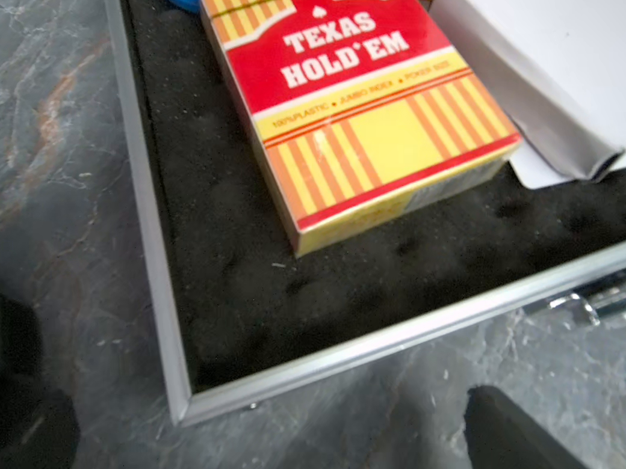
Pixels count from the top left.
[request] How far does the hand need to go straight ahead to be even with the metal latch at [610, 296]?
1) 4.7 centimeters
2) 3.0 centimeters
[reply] 2
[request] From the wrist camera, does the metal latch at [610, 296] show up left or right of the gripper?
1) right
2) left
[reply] 1
